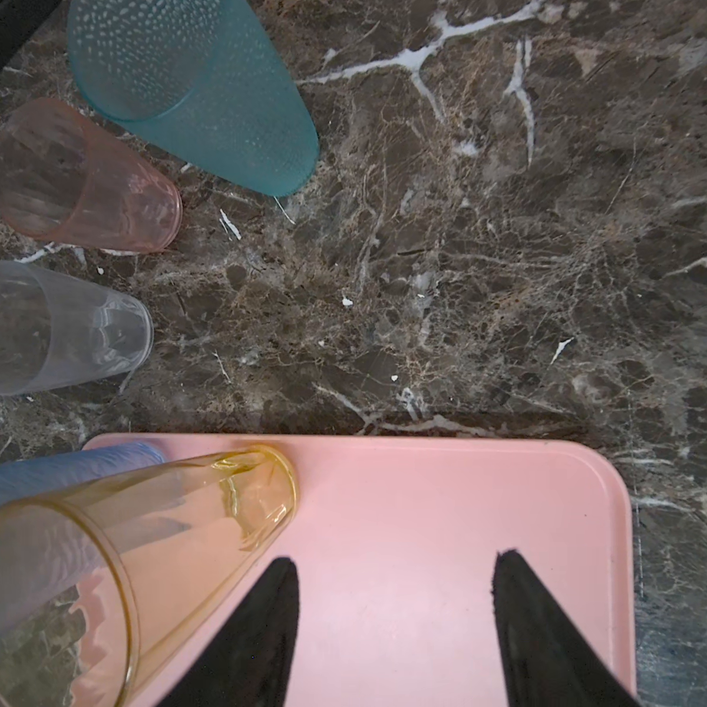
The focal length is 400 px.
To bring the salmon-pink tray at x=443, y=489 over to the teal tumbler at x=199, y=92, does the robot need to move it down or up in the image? Up.
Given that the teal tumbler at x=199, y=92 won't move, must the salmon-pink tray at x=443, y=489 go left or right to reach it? Left.
